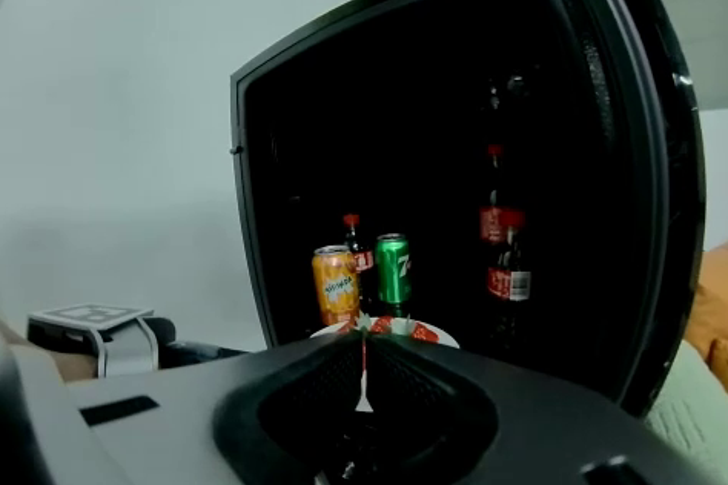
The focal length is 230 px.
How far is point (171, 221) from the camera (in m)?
0.446
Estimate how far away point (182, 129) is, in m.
0.459
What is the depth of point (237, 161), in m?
0.260
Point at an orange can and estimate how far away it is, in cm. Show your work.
Position in the image: (334, 284)
Opposite edges: (314, 289), (359, 284)
Span in pixels = √((359 − 314)² + (289 − 284)²) = 45 px
Actual span ≈ 6.2 cm
Distance = focal length × actual span / span in pixels = 230 × 6.2 / 45 = 31.7 cm
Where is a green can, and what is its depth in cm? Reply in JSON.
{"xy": [393, 267], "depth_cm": 36.1}
